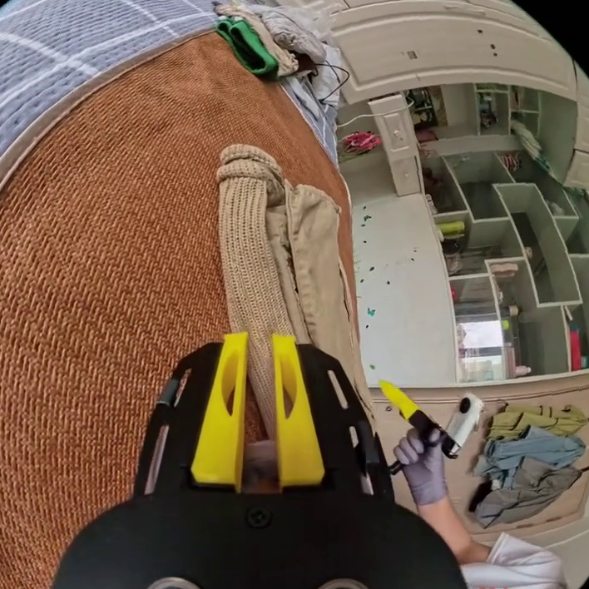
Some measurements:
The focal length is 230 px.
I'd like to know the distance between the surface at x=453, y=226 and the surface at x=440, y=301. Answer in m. It comes to 1.113 m.
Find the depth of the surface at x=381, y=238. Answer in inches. It's 104.1 in away.
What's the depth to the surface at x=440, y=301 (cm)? Its depth is about 211.2 cm.
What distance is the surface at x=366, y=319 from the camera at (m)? Estimated at 2.368 m.
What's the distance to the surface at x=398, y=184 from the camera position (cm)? Roughly 254.8 cm.
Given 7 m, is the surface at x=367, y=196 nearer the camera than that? yes
